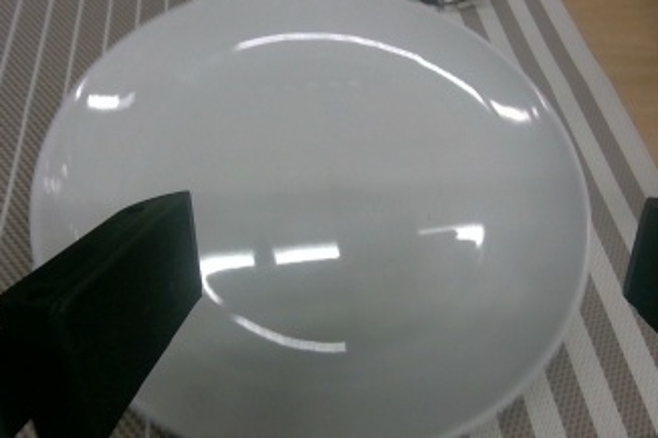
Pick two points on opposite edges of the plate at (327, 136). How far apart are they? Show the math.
Real size ~ 19.8 cm
Edge pixels: (31, 209), (588, 209)
Size in the image = 588 - 31 = 557 px
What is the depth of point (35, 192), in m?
0.14
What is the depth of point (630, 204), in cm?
20.0
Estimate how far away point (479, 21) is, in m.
0.25
